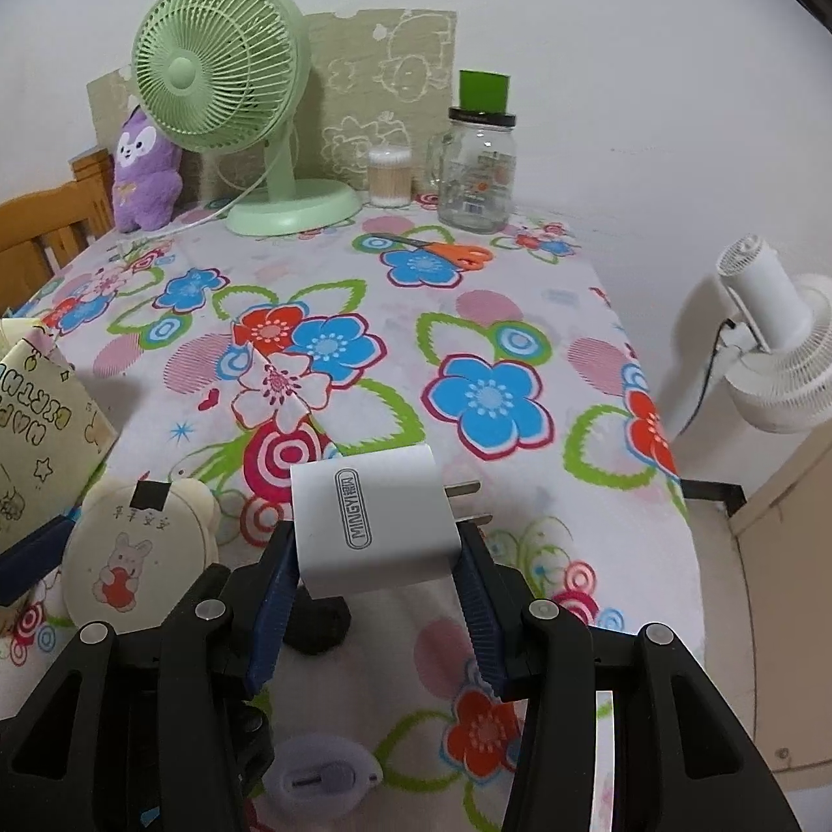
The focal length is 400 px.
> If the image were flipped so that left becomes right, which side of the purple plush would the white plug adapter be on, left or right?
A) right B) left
B)
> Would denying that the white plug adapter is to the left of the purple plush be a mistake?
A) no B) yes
A)
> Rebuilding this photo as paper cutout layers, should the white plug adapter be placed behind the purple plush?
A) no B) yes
A)
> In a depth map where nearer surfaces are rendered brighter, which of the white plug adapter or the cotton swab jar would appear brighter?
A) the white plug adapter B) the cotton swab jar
A)
